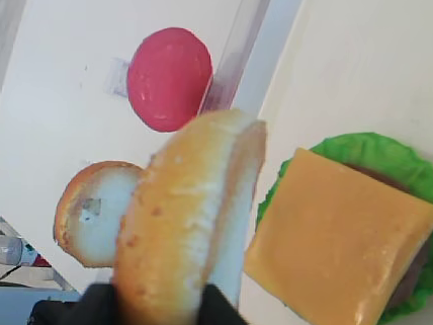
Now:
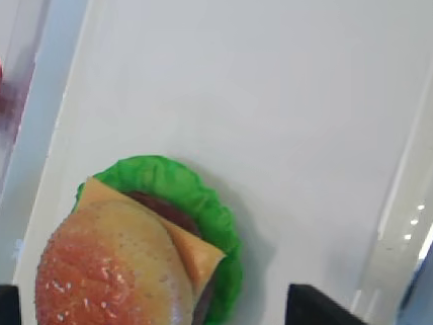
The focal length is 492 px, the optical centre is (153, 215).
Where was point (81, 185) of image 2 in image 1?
[285, 163]
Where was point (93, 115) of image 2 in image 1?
[297, 104]
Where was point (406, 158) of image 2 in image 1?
out of view
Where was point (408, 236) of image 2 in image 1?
out of view
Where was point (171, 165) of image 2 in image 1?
[382, 140]
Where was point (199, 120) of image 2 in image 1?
[412, 102]
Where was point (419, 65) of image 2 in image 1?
out of view
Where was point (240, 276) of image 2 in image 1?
out of view
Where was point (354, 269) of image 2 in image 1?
out of view
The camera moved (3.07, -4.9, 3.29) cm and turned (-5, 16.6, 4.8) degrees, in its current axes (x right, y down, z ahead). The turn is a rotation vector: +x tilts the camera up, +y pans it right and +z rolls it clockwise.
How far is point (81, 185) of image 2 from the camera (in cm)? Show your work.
In image 1: (285, 163)
Lens distortion: small
Corrected for the turn = (285, 163) rotated by (5, -16.6, -4.8) degrees = (134, 116)
Disparity in y = 116 - 185 = -69 px
Pixels from centre = 116 - 215 = -99 px
Depth = (focal length · move down - pixels from centre · move ahead) / disparity = (492 · (-4.9) - (-99) · 3.29) / (-69) = (-2410.8 - (-325.71)) / (-69) = -2085.09 / (-69) = 30.2 cm
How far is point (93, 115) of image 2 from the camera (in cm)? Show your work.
In image 1: (297, 104)
Lens distortion: small
Corrected for the turn = (297, 104) rotated by (5, -16.6, -4.8) degrees = (141, 57)
Disparity in y = 57 - 115 = -58 px
Pixels from centre = 57 - 215 = -158 px
Depth = (focal length · move down - pixels from centre · move ahead) / disparity = (492 · (-4.9) - (-158) · 3.29) / (-58) = (-2410.8 - (-519.82)) / (-58) = -1890.98 / (-58) = 32.6 cm
